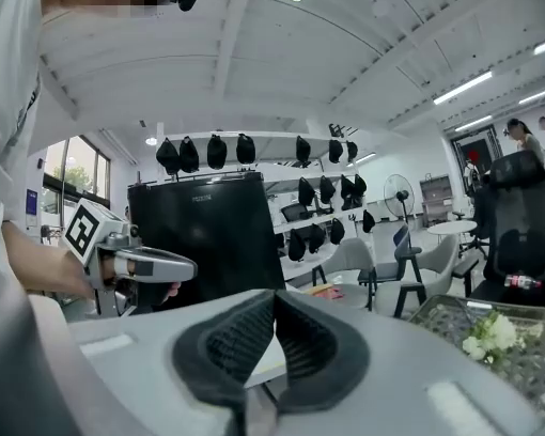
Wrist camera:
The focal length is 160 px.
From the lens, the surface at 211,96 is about 1.760 meters away.
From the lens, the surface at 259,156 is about 1.813 meters away.
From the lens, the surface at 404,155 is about 3.851 meters away.
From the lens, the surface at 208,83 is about 1.579 meters away.
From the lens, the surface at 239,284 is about 0.451 meters away.
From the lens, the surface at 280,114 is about 2.205 meters away.
